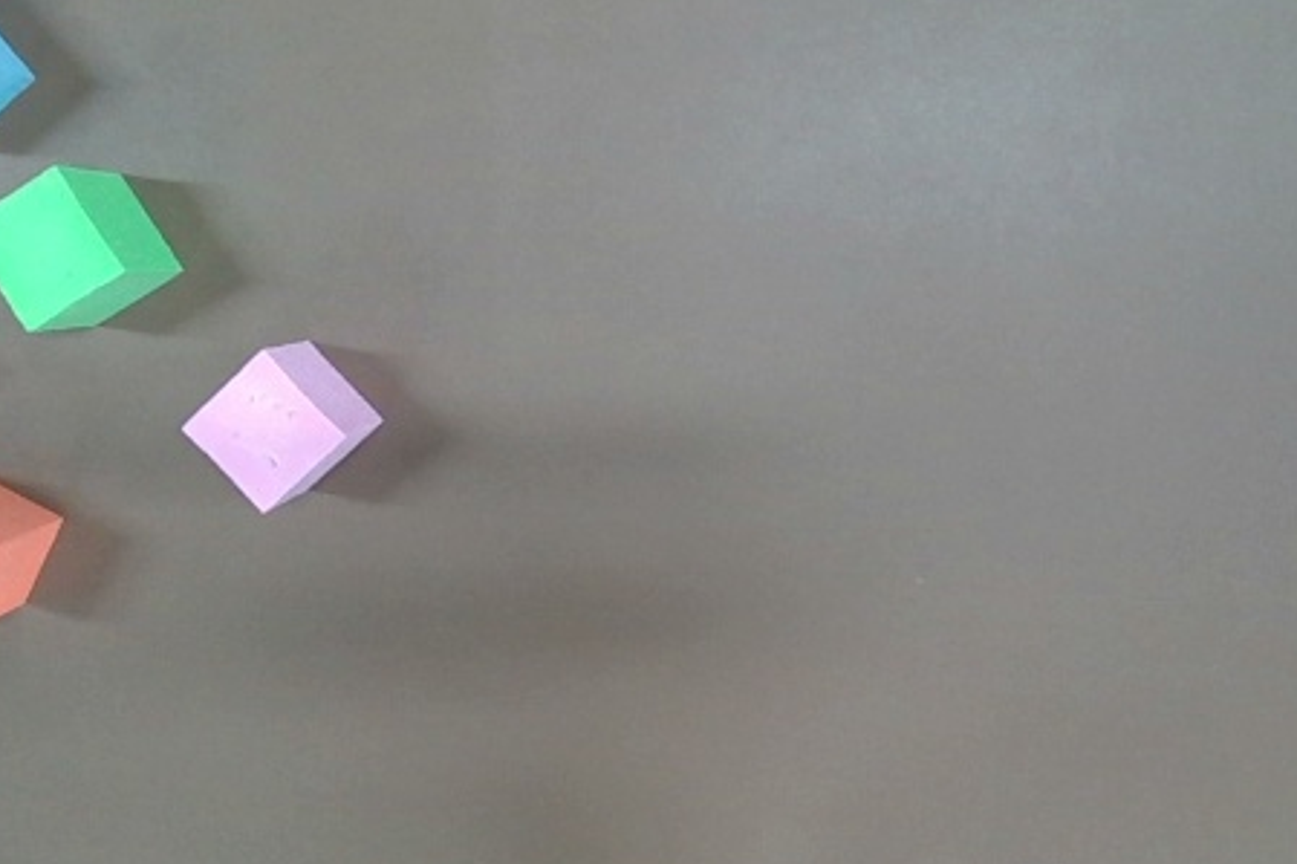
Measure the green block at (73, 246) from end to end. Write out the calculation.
Real size: about 7.9 cm
Endpoints: (4, 291), (140, 204)
Size in pixels = sqrt((140 - 4)^2 + (291 - 204)^2) = 161 px
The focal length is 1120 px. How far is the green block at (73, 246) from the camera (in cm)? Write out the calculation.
Distance from the camera = focal length * real size / size in pixels = 1120 * 7.9 / 161 = 55.0 cm
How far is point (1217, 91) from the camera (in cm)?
58.6
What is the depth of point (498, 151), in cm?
59.6
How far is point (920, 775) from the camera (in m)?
0.668
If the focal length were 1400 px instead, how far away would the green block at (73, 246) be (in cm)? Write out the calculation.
Distance from the camera = focal length * real size / size in pixels = 1400 * 7.9 / 161 = 68.7 cm
